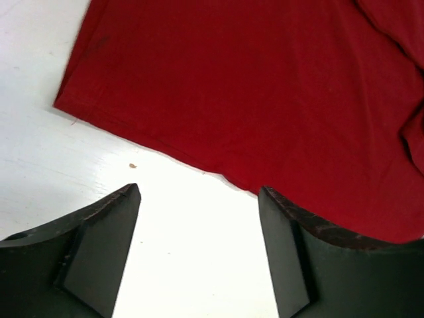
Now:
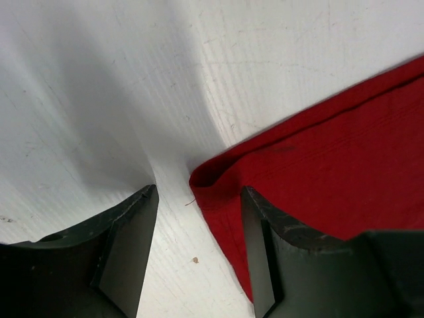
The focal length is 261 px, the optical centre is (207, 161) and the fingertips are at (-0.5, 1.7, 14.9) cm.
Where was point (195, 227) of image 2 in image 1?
[102, 139]
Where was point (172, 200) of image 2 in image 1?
[57, 125]
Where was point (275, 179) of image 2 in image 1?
[121, 67]
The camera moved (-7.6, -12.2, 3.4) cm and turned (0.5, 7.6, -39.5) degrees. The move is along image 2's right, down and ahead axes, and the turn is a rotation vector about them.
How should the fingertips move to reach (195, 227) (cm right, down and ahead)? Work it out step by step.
In image 1: (102, 139)
Lens distortion: small
Without the rotation = (102, 139) rotated by (-0.5, -7.6, 39.5) degrees = (103, 63)
Shift in y = 63 − 227 = -164 px
Pixels from centre = 63 − 161 = -98 px
Depth = (focal length × move down − pixels from centre × move ahead) ÷ shift = (261 × (-12.2) − (-98) × 3.4) ÷ (-164) = (-3184.2 − (-333.2)) ÷ (-164) = -2851 ÷ (-164) = 17.4 cm
Right of the camera = (x − centre x) × depth ÷ focal length = (195 − 207) × 17.4 ÷ 261 = -0.8 cm
Down from the camera = (y − centre y) × depth ÷ focal length = (227 − 161) × 17.4 ÷ 261 = 4.4 cm
From the fingertips = (right, down, depth) − fingertips = (-0.8, 4.4, 17.4) − (-0.5, 1.7, 14.9) = (-0.3, 2.7, 2.5) cm
Would the fingertips close on that exact spot? no
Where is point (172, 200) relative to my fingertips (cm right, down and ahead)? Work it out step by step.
In image 1: (57, 125)
Lens distortion: small
Without the rotation = (57, 125) rotated by (-0.5, -7.6, 39.5) degrees = (73, 19)
Shift in y = 19 − 200 = -181 px
Pixels from centre = 19 − 161 = -142 px
Depth = (focal length × move down − pixels from centre × move ahead) ÷ shift = (261 × (-12.2) − (-142) × 3.4) ÷ (-181) = (-3184.2 − (-482.8)) ÷ (-181) = -2701.4 ÷ (-181) = 14.9 cm
Right of the camera = (x − centre x) × depth ÷ focal length = (172 − 207) × 14.9 ÷ 261 = -2.0 cm
Down from the camera = (y − centre y) × depth ÷ focal length = (200 − 161) × 14.9 ÷ 261 = 2.2 cm
From the fingertips = (right, down, depth) − fingertips = (-2.0, 2.2, 14.9) − (-0.5, 1.7, 14.9) = (-1.5, 0.5, 0.0) cm
Would the fingertips close on that exact spot? yes
